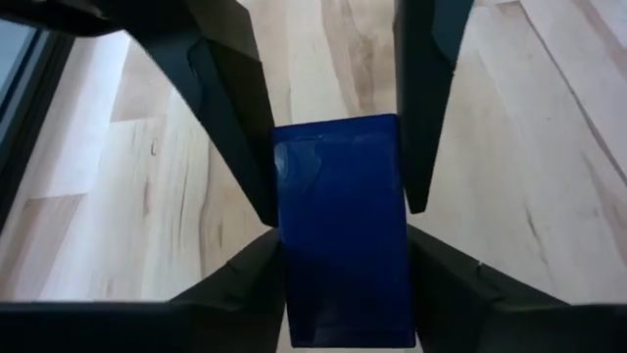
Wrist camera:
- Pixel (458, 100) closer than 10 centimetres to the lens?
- no
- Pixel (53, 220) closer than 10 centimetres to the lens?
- no
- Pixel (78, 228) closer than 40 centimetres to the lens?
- yes
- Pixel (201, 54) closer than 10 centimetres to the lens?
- yes
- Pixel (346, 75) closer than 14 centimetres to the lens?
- no
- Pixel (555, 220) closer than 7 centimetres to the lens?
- no
